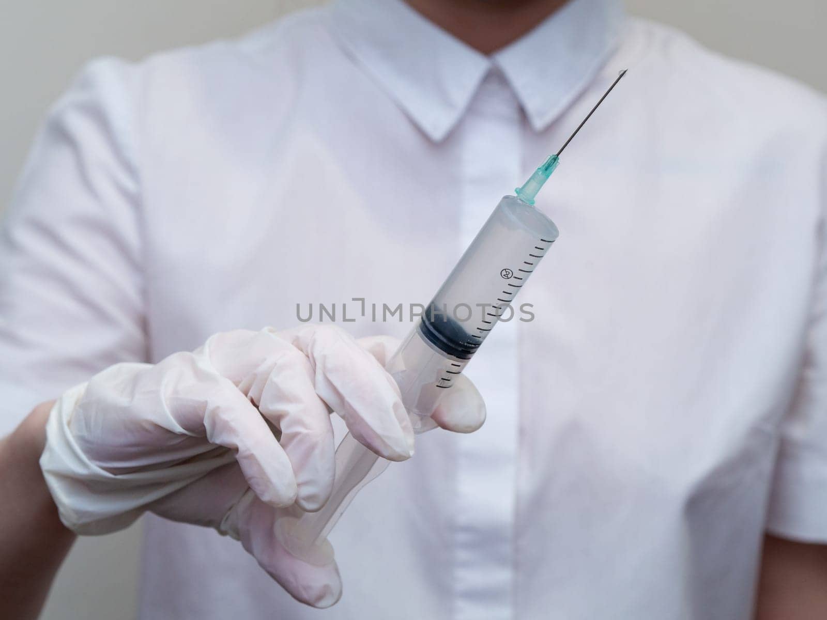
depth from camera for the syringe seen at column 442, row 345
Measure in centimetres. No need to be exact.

42 centimetres.

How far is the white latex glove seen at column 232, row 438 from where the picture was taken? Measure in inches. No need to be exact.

16 inches.

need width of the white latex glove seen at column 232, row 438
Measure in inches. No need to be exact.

4 inches.

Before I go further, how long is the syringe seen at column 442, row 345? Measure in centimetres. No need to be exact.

20 centimetres.

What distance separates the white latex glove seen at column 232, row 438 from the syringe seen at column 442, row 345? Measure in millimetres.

77 millimetres.

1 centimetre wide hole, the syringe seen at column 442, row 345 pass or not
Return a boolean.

False

